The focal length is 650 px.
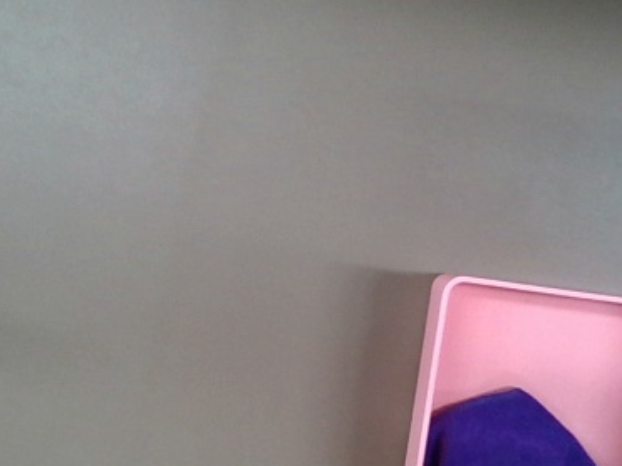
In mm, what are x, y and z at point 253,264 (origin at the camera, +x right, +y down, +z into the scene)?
(-49, 28, 567)

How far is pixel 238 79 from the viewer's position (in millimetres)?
560

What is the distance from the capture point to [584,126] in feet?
1.826

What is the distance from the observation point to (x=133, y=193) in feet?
1.858

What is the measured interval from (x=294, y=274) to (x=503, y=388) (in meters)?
0.214

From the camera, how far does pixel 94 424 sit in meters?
0.578

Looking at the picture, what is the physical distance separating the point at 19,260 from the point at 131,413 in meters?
0.167

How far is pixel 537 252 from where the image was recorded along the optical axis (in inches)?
22.17

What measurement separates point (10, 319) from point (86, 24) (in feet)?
0.867

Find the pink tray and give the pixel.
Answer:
(587,309)

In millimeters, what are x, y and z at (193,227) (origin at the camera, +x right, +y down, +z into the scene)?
(-101, -4, 566)

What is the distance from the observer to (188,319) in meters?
0.571

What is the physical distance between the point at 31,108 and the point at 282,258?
25.1cm

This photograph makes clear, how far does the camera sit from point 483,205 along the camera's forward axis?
22.12 inches

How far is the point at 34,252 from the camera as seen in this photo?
1.873 feet
